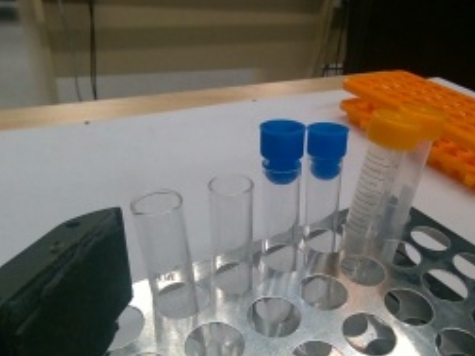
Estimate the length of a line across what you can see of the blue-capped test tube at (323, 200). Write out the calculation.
Actual size: about 5.4 cm
Edge pixels: (321, 251), (328, 123)
Apparent size = sqrt((328 - 321)^2 + (251 - 123)^2) = 128 px
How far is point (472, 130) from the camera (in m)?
0.399
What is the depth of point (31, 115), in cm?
44.4
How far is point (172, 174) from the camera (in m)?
0.350
